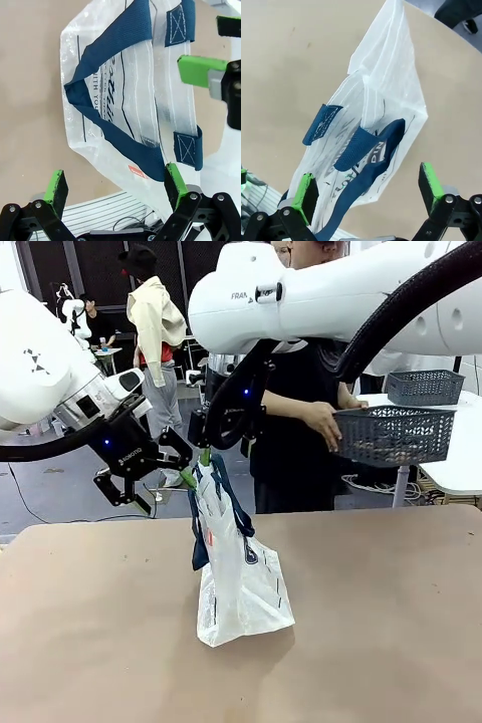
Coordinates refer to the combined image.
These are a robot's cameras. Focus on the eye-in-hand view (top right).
Depth check: is the point at (425, 164) in front of the point at (429, 126) from the camera's point of view?
Yes.
Is the gap between the camera and the point at (384, 192) smaller than 600 millimetres?
Yes.
Distance from camera to the point at (469, 92): does it exceed 170 millimetres?
Yes.
The point at (257, 41) from the point at (259, 57), distance?
Approx. 48 millimetres.
What's the as-the-crow-flies distance from the point at (425, 164) to the point at (384, 192)?
Approx. 342 millimetres.
The point at (478, 142) and the point at (429, 126): distance?
Approx. 140 millimetres.
How far back from the lens is the point at (257, 41)?
Approx. 376 millimetres.
Give the depth of the point at (259, 57) relative to the camera.
Approx. 385 millimetres.
